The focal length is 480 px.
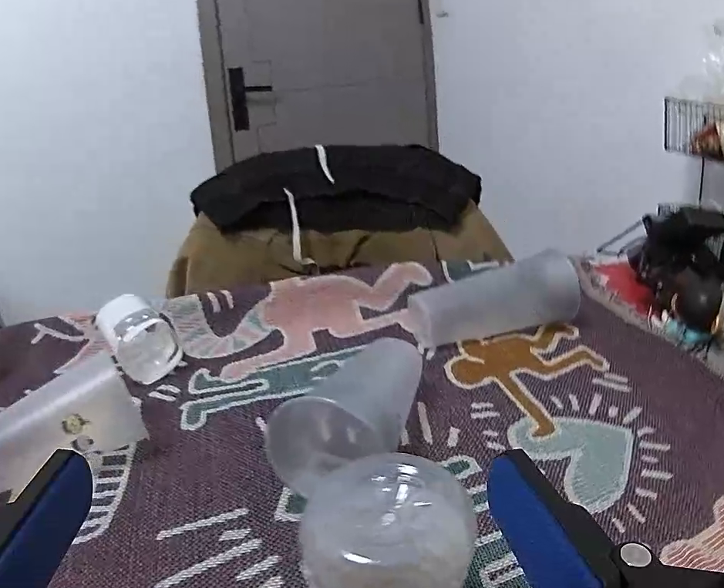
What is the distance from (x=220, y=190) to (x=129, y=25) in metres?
1.145

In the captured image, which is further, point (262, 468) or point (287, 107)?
point (287, 107)

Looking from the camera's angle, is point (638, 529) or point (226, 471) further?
point (226, 471)

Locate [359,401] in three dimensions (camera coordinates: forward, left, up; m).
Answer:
(0.288, 0.001, -0.066)

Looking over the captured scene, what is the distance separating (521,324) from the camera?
0.512 meters

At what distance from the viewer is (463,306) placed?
0.484 metres

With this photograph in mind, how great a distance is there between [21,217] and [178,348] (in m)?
1.511

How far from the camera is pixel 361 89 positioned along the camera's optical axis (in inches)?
67.35

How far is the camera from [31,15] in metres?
1.187

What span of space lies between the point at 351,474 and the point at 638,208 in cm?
105.9

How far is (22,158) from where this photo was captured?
1375 mm

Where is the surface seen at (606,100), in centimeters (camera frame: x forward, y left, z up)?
(96.6, -60.3, 46.0)

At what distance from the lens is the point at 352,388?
0.304m

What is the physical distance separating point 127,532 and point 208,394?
0.566ft

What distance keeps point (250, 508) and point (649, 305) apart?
54.6cm

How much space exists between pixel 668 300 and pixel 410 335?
0.342m

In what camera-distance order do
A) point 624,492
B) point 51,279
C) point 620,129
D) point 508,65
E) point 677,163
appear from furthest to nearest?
point 51,279, point 508,65, point 620,129, point 677,163, point 624,492

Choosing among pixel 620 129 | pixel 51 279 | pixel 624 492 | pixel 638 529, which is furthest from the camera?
pixel 51 279

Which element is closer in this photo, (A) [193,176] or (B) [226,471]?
(B) [226,471]

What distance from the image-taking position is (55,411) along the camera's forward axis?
0.951 feet

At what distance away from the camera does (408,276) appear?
23.45 inches

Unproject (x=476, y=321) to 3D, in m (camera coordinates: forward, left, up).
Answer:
(0.494, -0.122, -0.029)

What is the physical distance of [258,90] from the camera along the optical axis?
1.589m
